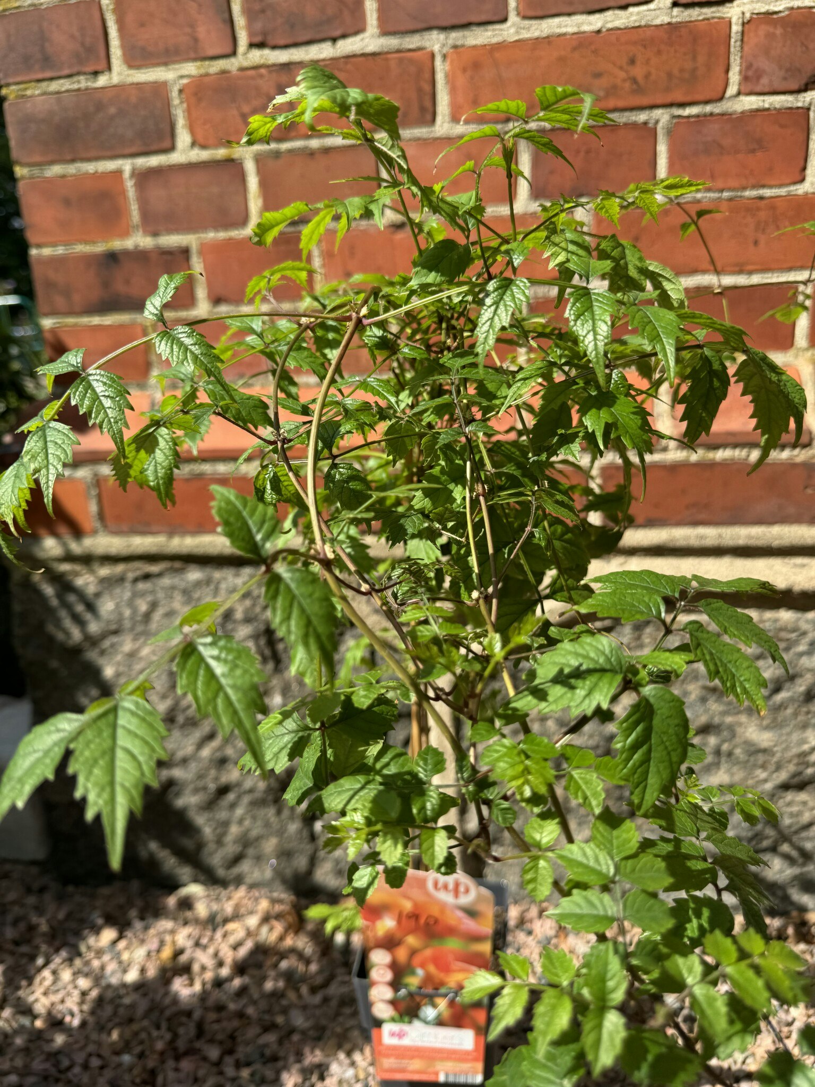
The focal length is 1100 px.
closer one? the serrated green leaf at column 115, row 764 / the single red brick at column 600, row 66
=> Pretty sure it's the serrated green leaf.
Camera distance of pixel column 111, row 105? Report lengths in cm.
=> Maybe 98.1cm.
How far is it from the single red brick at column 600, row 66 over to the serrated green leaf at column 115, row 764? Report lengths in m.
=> About 0.692m.
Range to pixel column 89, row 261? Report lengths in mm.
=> 1032mm.
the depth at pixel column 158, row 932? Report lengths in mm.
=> 1137mm from the camera.
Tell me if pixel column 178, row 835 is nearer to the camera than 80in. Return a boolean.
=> true
